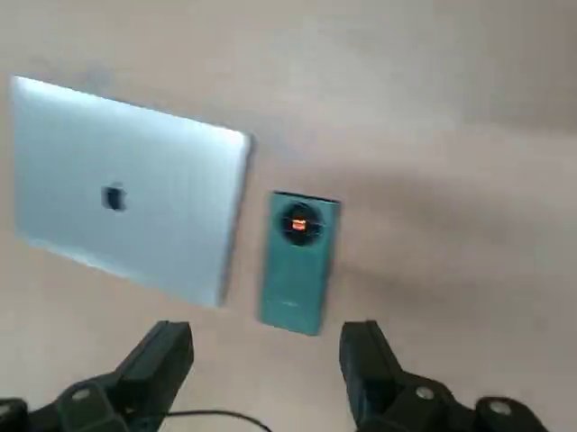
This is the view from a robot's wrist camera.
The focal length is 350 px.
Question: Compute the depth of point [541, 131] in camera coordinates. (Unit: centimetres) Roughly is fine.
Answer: Around 30 centimetres.

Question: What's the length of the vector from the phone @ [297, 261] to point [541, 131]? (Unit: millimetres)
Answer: Around 257 millimetres.

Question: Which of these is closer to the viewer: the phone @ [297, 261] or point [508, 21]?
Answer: Point [508, 21].

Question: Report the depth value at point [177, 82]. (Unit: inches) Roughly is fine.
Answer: Around 15 inches.

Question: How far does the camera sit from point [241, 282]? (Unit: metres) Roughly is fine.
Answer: Around 0.41 metres.

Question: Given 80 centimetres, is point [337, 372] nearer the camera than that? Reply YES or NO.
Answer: YES.

